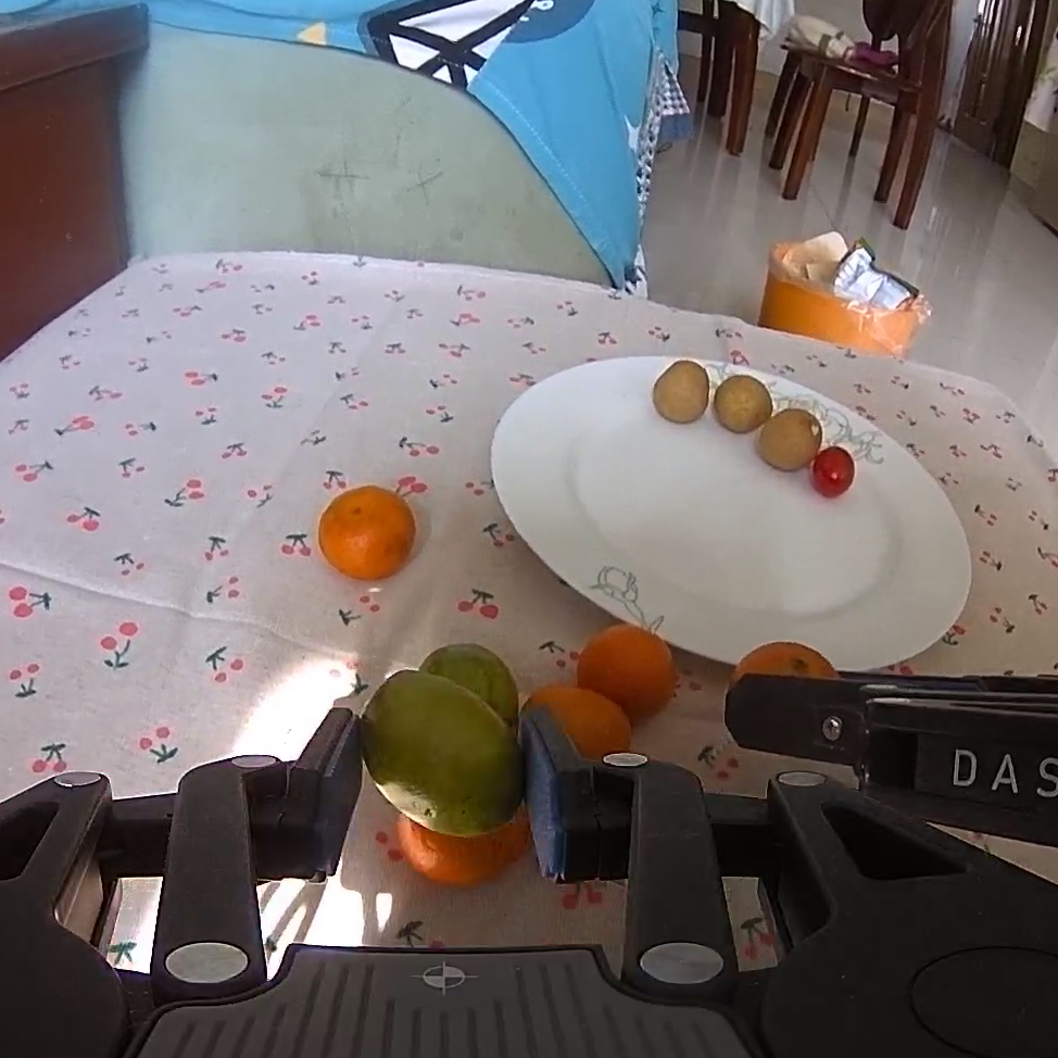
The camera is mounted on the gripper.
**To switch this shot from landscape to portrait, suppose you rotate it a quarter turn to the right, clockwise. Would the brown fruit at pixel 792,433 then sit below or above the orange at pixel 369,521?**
Below.

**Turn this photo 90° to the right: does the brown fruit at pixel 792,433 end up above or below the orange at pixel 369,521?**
Below.

